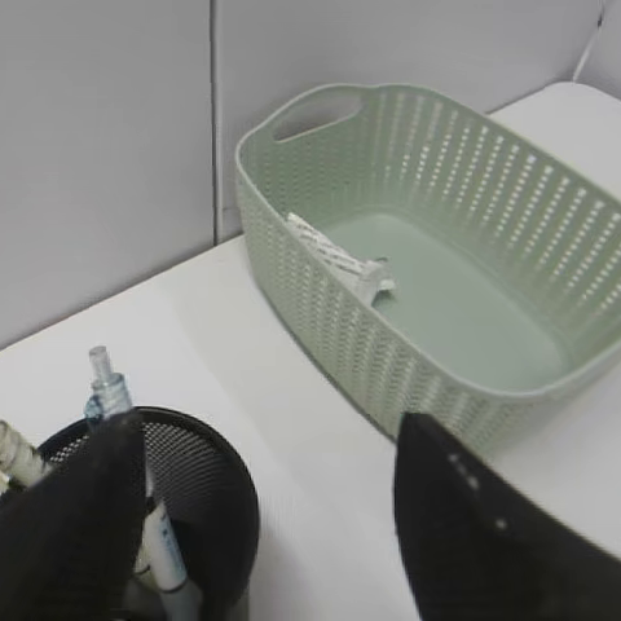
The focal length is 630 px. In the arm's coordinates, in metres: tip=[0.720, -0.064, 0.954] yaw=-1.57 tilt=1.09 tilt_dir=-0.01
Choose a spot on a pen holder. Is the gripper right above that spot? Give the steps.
Pen holder: at (201, 475)
Spot straight below the gripper: (256, 594)
Offset right in the image ~ -0.020 m
Offset up in the image ~ 0.048 m
Image right, in the arm's axes = (cos(yaw), sin(yaw)) = (cos(-1.57), sin(-1.57)) = (0.001, -1.000)
Image up, in the arm's axes = (-sin(yaw), cos(yaw)) = (1.000, 0.001)
Move = offset right * image right + offset up * image up = -0.020 * (0.001, -1.000) + 0.048 * (1.000, 0.001) = (0.048, 0.020) m
Goal = tip + move = (0.720, -0.064) + (0.048, 0.020) = (0.768, -0.044) m
Length of the move = sqrt(0.048**2 + 0.020**2) = 0.052 m
Lined up (within 0.02 m)? 0.052 >= 0.02, so no
